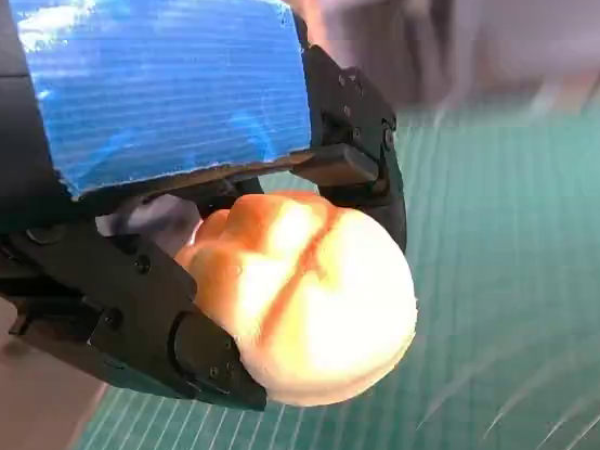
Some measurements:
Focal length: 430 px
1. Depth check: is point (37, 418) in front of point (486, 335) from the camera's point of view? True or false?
False.
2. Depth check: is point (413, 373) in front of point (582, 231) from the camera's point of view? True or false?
True.
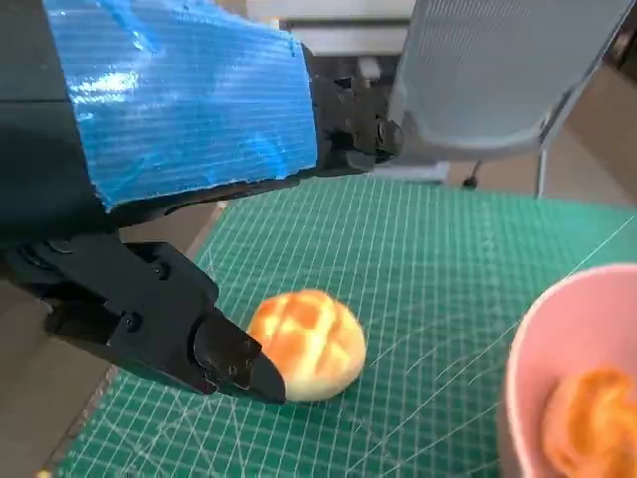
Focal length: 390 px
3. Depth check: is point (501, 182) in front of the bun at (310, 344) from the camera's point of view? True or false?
False.
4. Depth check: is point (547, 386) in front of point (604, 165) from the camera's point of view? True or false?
True.
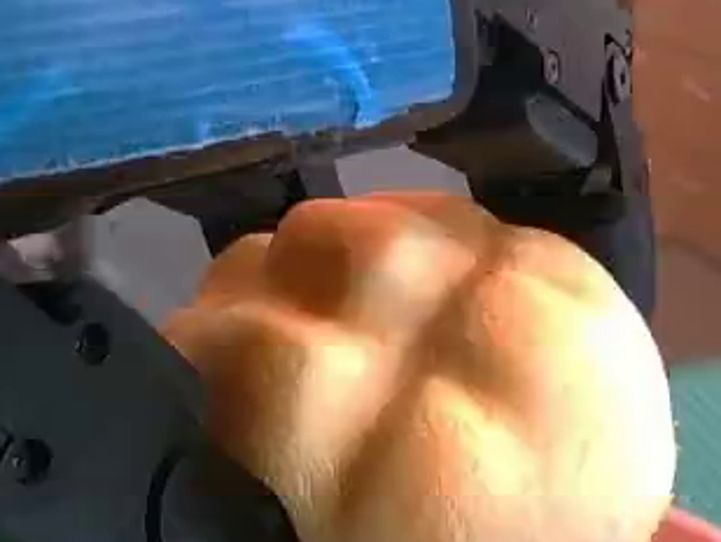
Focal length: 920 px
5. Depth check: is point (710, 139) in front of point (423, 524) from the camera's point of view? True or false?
False.
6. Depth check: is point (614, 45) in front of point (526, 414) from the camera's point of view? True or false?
False.
